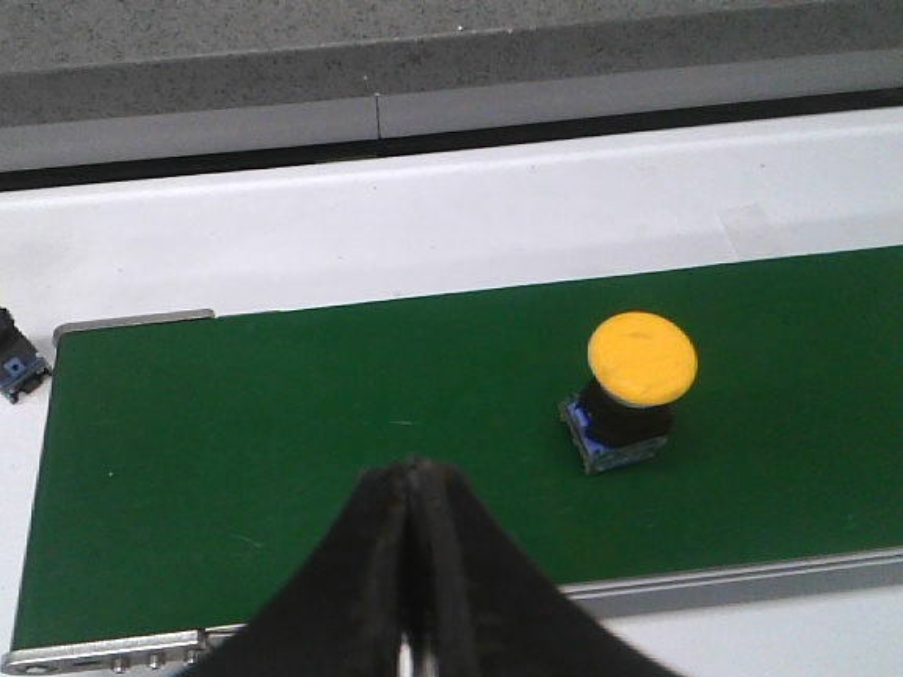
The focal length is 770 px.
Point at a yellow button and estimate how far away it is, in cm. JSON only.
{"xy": [643, 359], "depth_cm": 28.9}
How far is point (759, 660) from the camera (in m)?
0.355
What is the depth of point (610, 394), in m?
0.295
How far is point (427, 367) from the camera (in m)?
0.365
